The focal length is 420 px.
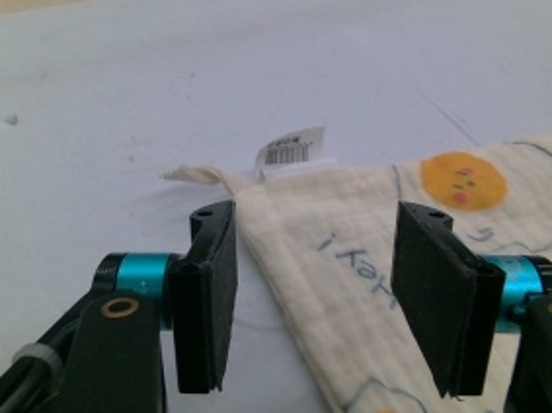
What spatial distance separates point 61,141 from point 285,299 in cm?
11.9

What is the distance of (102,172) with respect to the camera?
17.3 cm

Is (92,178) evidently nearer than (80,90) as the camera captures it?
Yes

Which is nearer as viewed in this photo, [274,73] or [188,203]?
[188,203]

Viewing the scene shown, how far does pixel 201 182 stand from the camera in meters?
0.17

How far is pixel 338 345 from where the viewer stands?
13.7 cm

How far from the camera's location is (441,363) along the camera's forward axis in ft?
0.25

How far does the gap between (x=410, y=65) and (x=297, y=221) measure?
0.13 m

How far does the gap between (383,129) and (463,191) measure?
0.05m

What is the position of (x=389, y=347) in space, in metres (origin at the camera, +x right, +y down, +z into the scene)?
(0.037, 0.047, 0.138)

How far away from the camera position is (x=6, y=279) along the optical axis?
0.14 meters

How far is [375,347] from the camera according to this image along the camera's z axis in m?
0.14

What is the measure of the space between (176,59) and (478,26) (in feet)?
0.65

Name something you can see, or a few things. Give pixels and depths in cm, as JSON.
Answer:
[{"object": "white label", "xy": [291, 150], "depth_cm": 19.1}]

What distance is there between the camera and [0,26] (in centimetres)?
23.1

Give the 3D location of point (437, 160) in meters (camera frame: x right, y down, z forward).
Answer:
(0.074, -0.021, 0.195)

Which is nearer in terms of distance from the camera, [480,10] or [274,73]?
[274,73]

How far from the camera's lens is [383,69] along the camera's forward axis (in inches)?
9.32
